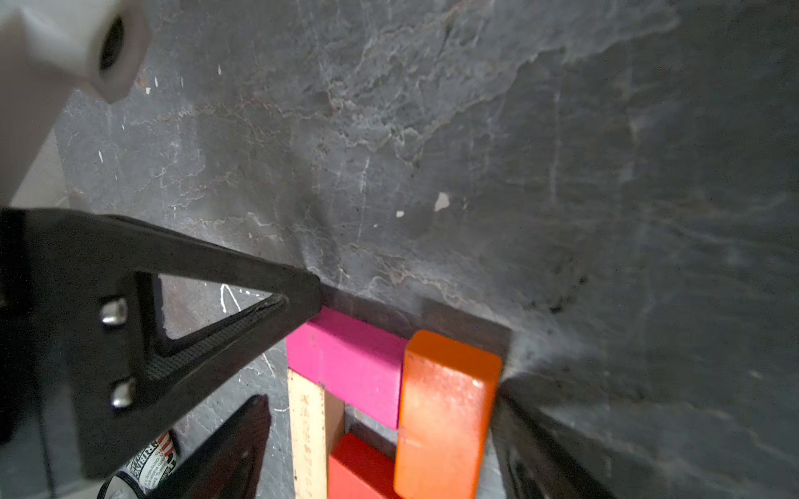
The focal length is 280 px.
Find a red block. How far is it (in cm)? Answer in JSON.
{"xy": [359, 466], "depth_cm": 12.5}
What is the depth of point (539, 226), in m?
0.079
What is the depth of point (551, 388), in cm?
8.5
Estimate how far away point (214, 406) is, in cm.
22.8
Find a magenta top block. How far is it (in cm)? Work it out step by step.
Location: (345, 359)
Endpoints: (334, 395), (374, 326)
Size in the image = √((374 − 334)² + (395 − 326)²) = 80 px
Real size ≈ 3.2 cm
Distance = focal length × real size / size in the image = 280 × 3.2 / 80 = 11.2 cm
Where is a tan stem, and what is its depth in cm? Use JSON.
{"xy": [305, 432], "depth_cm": 13.6}
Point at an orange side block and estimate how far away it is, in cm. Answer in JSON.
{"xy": [445, 401], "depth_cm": 8.9}
